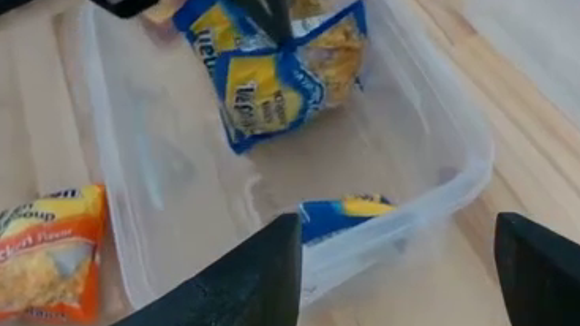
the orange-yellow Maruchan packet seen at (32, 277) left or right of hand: Left.
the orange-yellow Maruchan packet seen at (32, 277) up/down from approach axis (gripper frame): 6 inches down.
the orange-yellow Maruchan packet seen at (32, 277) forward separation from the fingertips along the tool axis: 8 inches.
